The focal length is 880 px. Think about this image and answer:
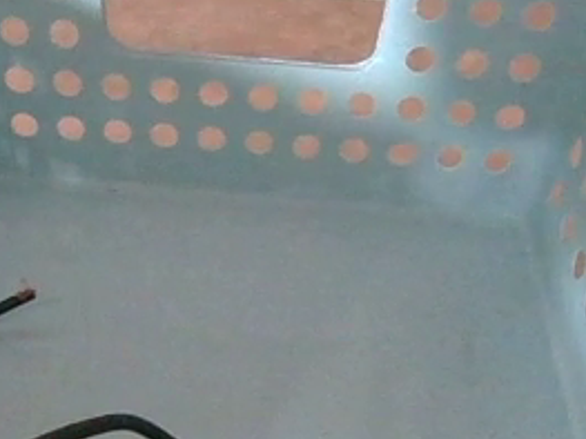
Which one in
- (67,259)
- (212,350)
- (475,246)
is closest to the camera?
(212,350)

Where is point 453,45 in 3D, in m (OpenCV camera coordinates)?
(0.045, -0.049, 0.260)

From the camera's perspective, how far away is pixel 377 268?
263 mm

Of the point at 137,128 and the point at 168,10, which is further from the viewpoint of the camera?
the point at 168,10

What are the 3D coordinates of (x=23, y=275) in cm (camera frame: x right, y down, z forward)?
(-7.7, 1.6, 24.6)

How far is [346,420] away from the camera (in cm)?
21.9

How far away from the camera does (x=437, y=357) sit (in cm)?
23.8

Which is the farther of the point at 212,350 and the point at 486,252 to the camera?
the point at 486,252

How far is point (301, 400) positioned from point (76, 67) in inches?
4.75

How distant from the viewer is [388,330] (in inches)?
9.58

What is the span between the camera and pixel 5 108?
10.62 inches

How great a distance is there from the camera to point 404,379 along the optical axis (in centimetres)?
23.0

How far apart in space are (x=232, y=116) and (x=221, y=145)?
0.010 m

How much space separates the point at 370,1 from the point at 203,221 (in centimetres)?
8.0

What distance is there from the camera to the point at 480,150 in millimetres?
276

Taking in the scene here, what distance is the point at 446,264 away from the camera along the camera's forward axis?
0.873 feet

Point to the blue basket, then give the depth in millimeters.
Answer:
[235,88], 267 millimeters

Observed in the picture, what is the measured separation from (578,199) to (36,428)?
0.157 meters
